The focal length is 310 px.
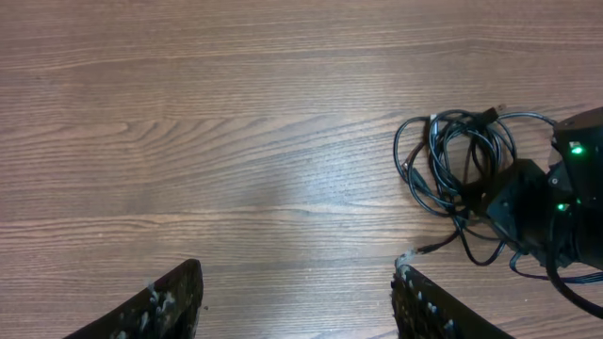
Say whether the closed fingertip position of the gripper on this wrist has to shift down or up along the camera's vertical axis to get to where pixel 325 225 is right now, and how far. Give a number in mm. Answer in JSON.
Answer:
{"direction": "down", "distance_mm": 39}

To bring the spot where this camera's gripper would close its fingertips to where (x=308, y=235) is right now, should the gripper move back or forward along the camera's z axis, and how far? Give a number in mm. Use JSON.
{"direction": "forward", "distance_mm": 305}

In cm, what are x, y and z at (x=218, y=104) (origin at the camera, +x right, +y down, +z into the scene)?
(-11.4, -9.0, 41.5)

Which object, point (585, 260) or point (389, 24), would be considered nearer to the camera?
point (585, 260)

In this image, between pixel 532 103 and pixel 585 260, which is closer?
pixel 585 260

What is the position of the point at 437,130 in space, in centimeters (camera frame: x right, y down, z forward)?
(18.5, -5.4, 41.7)

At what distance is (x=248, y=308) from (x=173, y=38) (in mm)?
378

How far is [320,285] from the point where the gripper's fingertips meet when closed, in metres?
0.321

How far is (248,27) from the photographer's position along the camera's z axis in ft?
1.404

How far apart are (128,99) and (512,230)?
47.7 cm

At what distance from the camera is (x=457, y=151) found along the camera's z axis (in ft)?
1.373

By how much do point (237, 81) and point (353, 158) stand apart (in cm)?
19.0

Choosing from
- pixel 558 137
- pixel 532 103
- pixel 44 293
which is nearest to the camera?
pixel 558 137

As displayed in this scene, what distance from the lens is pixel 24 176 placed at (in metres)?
0.397

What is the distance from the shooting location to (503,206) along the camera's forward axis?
0.931ft

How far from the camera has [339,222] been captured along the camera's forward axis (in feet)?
1.323

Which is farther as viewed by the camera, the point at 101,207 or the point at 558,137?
the point at 101,207

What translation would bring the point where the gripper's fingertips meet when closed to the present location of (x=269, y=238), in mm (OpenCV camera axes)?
(-41, 56, 303)

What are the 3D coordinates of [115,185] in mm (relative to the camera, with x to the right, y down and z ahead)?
(-246, 20, 399)

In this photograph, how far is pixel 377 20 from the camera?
1.428 ft

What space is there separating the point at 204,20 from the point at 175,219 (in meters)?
0.278

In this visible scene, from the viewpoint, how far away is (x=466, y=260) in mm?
403

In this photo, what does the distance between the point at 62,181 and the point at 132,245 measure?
12.6 centimetres

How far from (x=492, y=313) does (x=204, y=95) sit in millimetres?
479

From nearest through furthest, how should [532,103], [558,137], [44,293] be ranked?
1. [558,137]
2. [44,293]
3. [532,103]

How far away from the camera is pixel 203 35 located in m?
0.425

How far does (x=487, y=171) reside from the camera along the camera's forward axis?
0.416 meters
